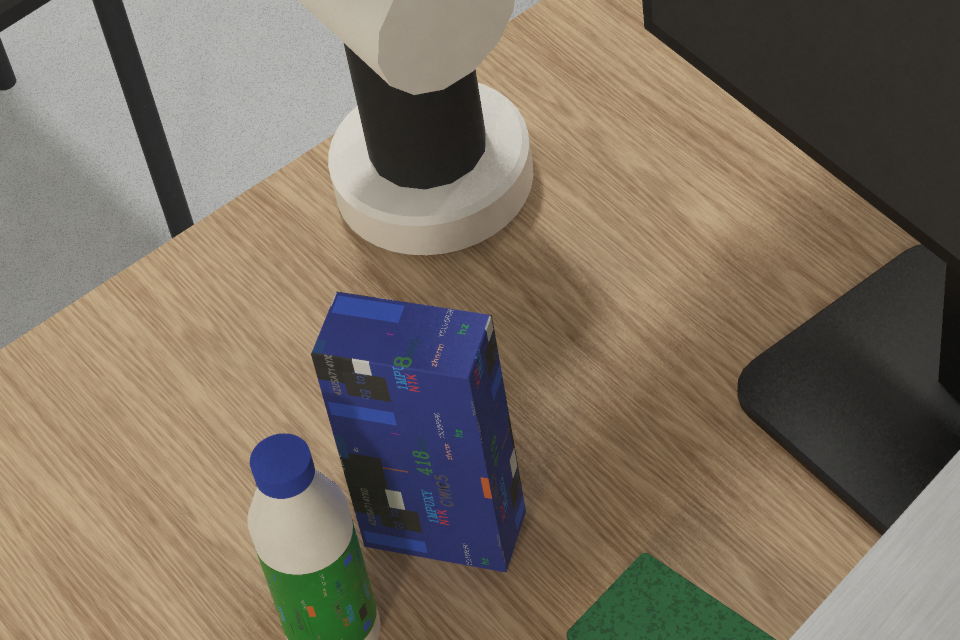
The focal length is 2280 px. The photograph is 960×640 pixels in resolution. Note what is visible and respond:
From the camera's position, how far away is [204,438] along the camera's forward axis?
4.340 feet

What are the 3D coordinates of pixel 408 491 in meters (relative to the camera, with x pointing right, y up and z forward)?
(-0.038, -0.090, 1.203)

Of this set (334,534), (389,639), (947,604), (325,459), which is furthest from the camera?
(325,459)

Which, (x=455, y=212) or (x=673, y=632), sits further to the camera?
(x=455, y=212)

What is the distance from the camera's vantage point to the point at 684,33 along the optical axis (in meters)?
1.27

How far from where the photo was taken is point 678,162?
1.42 m

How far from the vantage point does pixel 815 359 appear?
129.6cm

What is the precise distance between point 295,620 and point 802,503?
28.6 centimetres

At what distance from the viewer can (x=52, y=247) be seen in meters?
2.56

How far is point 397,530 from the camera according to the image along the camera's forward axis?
48.74 inches

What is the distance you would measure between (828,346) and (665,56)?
266 mm

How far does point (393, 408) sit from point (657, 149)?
1.158 ft

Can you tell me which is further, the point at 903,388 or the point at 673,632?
the point at 903,388

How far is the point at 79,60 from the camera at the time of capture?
8.996ft

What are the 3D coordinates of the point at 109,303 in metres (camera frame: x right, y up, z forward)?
(-0.227, 0.010, 1.396)

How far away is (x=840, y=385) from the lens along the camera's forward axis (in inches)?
50.50

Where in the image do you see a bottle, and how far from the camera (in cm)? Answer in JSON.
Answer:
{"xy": [308, 546], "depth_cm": 112.7}

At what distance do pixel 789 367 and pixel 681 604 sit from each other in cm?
17.9
